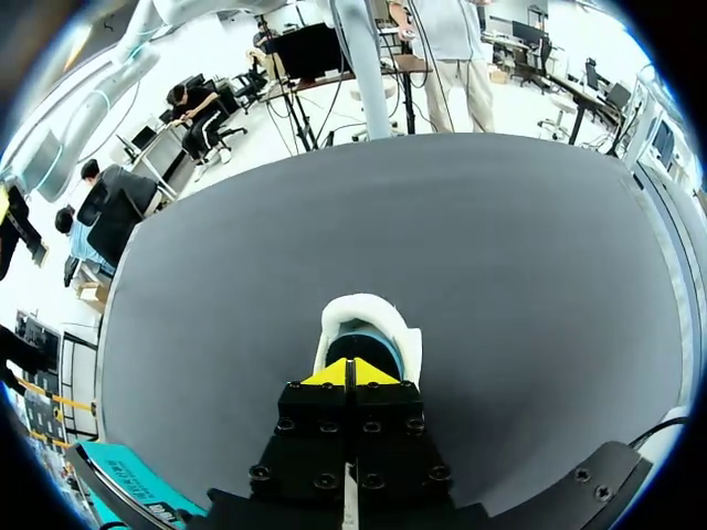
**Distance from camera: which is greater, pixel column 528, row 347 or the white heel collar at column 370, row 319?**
pixel column 528, row 347

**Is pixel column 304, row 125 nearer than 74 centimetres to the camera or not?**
No

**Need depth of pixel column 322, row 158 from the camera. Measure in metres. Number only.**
0.413

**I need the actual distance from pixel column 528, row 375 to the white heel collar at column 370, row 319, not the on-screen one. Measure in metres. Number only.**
0.205

